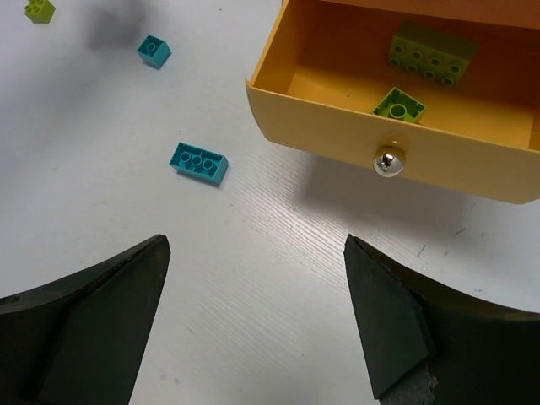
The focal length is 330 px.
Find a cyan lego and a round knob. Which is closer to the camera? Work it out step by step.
Cyan lego: pixel (199, 164), depth ≈ 39.6 cm
Round knob: pixel (389, 159), depth ≈ 23.2 cm
Comparison: 23.2 < 39.6
Closer: round knob
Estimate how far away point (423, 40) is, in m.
0.265
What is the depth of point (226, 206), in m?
0.397
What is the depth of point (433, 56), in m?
0.266
